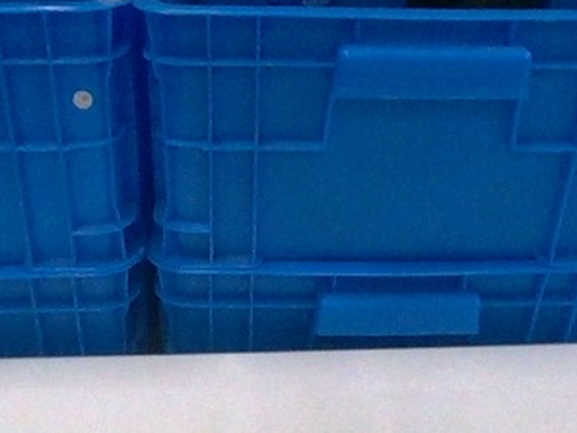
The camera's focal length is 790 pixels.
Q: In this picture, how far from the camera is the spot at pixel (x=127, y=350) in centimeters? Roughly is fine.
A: About 51cm.
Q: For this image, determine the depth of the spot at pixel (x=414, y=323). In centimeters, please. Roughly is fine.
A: About 50cm.
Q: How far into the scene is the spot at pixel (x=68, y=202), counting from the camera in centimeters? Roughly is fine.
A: About 45cm.
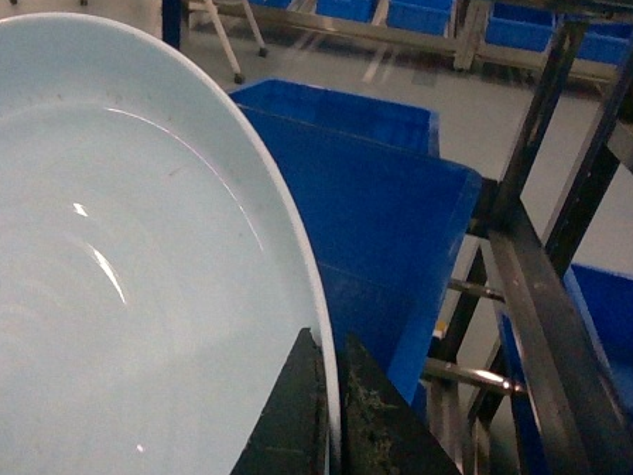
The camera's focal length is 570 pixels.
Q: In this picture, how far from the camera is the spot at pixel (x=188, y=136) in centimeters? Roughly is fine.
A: About 12cm.
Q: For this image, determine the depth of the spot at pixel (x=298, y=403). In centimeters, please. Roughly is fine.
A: About 8cm.
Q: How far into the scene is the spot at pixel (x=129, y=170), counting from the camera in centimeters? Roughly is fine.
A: About 13cm.
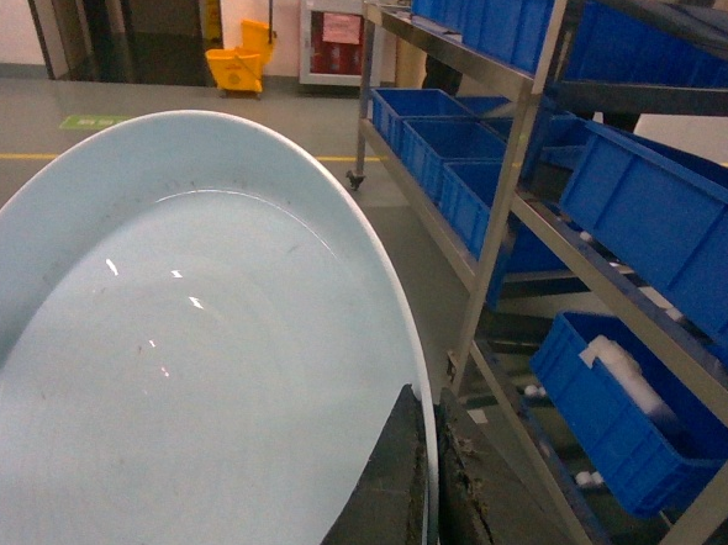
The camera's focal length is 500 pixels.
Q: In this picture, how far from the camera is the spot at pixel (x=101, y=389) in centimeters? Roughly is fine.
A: About 14cm.
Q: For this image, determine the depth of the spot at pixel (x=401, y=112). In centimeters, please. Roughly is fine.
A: About 232cm.
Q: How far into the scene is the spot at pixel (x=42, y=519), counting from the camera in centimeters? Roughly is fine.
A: About 13cm.
